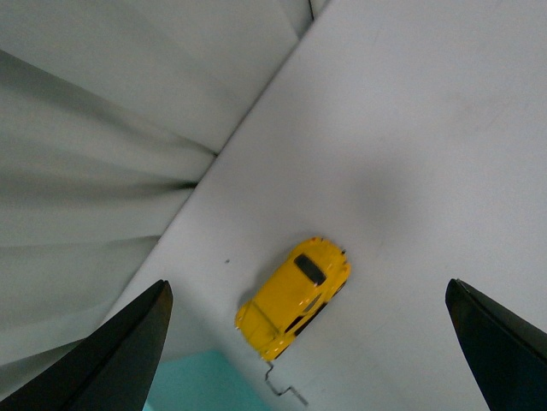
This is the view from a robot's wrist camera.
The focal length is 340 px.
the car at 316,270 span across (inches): 1.7
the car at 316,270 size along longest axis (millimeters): 103
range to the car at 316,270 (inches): 9.6
